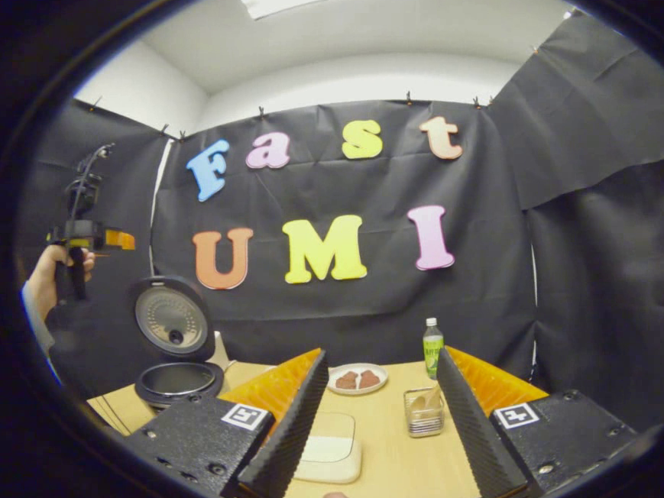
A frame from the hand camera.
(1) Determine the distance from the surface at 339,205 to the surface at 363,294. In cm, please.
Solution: 44.5 cm
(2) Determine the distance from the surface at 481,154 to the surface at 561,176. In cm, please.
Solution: 44.9 cm
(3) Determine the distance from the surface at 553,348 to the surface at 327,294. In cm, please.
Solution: 105.1 cm
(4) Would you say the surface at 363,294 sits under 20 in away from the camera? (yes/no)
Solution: No
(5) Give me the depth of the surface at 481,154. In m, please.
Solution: 0.941 m
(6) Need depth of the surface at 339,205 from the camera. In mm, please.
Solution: 1068 mm
